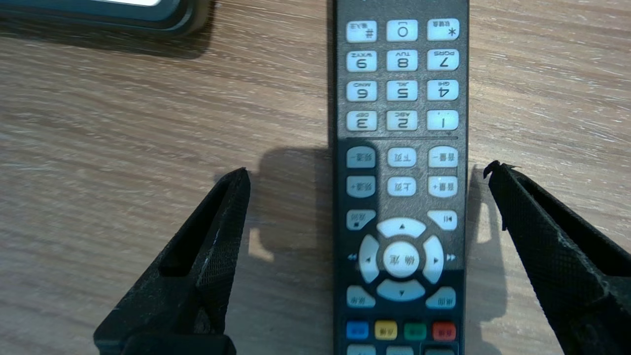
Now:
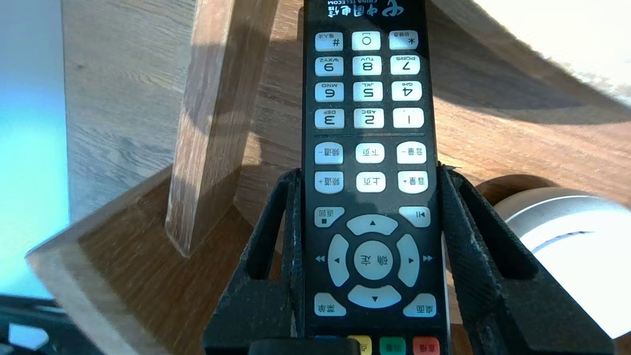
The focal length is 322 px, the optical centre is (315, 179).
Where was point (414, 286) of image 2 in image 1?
moved
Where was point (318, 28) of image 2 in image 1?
moved
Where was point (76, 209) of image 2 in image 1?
out of view
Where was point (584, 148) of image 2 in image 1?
out of view
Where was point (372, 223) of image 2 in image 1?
moved
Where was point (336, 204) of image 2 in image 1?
moved
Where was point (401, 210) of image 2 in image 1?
moved
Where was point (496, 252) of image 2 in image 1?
on the gripper
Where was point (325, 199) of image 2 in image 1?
moved
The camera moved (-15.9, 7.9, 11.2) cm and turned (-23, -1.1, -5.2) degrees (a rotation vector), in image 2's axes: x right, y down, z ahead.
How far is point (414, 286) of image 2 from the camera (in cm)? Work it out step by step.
Match in image 1: it moved, so can't triangulate
Estimated depth ~ 8.3 cm
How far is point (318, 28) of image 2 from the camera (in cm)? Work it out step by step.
Match in image 1: it moved, so can't triangulate
Estimated depth ~ 9.9 cm
